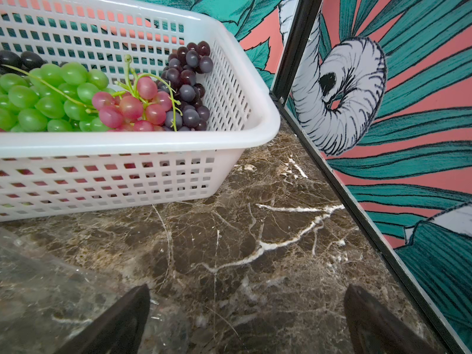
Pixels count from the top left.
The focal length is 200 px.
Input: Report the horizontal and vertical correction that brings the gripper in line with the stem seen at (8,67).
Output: Left: 24.4 centimetres, up: 9.6 centimetres.
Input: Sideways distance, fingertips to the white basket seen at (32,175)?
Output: Left: 13.0 centimetres.
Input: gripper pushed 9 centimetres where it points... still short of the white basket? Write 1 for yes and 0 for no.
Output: 0
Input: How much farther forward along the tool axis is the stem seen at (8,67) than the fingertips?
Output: 16.6 centimetres.
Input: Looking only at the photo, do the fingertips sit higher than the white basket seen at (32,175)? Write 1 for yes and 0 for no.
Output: 0.
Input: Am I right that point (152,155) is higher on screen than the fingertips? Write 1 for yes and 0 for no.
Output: 1.
